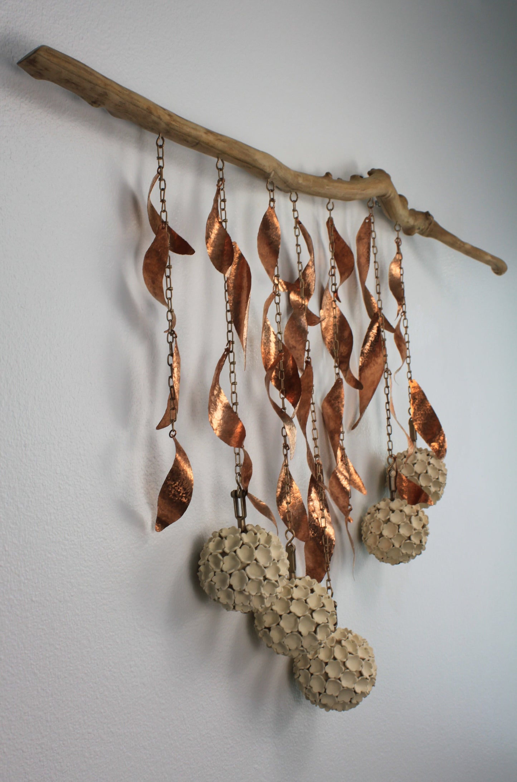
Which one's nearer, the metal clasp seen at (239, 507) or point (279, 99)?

The metal clasp seen at (239, 507).

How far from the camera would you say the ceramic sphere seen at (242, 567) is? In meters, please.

0.856 meters.

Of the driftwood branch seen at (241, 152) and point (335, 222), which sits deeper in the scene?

Point (335, 222).

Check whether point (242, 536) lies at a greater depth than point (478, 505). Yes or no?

No.

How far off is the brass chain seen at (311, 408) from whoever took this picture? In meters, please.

1.060 meters.

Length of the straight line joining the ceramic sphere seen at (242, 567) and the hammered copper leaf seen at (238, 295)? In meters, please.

0.292 meters.

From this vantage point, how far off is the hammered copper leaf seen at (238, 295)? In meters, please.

0.946 meters.

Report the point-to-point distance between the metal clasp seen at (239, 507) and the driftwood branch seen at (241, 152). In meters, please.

0.383 meters.

